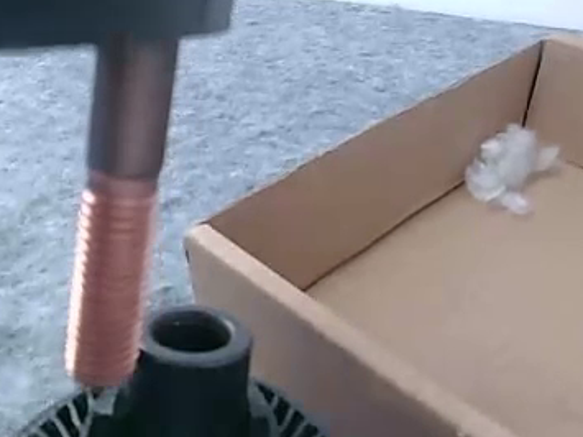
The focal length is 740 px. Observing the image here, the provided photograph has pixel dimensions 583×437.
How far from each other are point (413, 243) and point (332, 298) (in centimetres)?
3.5

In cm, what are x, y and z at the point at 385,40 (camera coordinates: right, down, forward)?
(4.7, -9.0, 38.5)

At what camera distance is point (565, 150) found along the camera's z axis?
0.26 m

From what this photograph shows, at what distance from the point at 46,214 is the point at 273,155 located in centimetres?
8.7

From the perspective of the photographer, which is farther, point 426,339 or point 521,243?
point 521,243

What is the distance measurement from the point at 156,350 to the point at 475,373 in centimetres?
9.6

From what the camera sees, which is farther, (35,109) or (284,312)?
(35,109)

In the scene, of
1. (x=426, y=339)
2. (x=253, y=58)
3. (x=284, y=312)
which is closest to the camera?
(x=284, y=312)

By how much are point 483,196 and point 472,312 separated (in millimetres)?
53

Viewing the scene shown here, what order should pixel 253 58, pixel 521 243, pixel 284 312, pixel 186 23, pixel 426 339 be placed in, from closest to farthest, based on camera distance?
pixel 186 23, pixel 284 312, pixel 426 339, pixel 521 243, pixel 253 58

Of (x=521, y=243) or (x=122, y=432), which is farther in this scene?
(x=521, y=243)

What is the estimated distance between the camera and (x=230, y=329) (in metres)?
0.12

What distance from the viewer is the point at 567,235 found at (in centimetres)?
22.4

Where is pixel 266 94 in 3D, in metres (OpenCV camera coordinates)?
(-0.011, -0.055, 0.328)

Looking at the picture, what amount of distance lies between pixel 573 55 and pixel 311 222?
108 millimetres

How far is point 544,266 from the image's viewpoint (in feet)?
0.70

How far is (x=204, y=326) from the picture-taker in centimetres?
12.0

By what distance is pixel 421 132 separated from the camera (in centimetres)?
22.1

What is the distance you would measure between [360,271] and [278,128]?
0.10m

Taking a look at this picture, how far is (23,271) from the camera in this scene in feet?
0.69

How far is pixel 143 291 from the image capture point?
0.295 feet

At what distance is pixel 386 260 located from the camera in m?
0.21

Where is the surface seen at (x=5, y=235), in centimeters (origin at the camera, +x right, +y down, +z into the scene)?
(-9.0, 0.5, 22.7)
